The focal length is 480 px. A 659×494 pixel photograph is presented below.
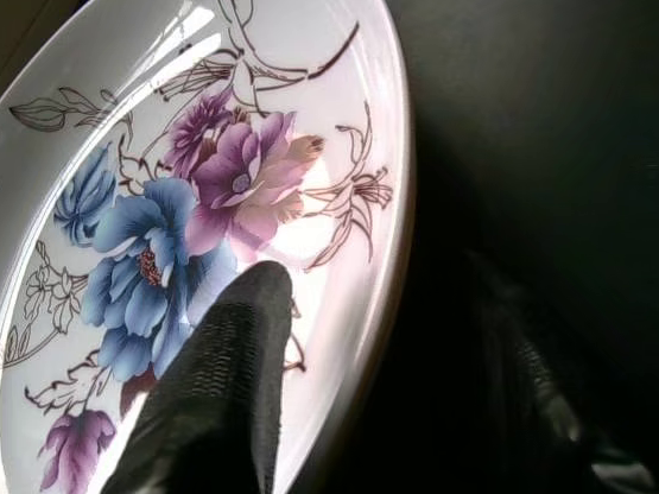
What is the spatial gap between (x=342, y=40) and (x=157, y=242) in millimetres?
93

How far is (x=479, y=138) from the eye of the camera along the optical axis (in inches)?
4.74

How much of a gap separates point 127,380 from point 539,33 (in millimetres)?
158

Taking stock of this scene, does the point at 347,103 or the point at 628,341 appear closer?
the point at 628,341

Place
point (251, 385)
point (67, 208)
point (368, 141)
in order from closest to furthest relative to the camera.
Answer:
point (251, 385) → point (368, 141) → point (67, 208)

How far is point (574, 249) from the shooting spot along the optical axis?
100 mm

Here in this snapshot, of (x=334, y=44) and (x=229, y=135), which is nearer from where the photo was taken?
(x=334, y=44)

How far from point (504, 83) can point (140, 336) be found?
0.134 meters

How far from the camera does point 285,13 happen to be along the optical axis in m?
0.141

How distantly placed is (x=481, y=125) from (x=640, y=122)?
0.112 ft

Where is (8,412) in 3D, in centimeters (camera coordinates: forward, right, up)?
(17.3, -11.6, -6.0)

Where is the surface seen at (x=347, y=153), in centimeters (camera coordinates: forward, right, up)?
(12.7, 0.5, 2.5)

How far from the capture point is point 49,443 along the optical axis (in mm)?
160

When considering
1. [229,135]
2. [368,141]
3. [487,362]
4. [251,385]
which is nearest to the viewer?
[251,385]

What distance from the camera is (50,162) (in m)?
0.204

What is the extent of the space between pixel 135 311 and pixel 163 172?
5.1 centimetres

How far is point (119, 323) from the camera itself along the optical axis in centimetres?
16.7

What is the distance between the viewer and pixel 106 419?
15.4 centimetres

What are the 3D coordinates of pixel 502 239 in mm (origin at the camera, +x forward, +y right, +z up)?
(108, 39, 2)

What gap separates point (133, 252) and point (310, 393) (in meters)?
0.099

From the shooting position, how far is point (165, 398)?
0.209ft

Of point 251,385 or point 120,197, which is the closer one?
point 251,385

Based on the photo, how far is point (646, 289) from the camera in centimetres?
9.1
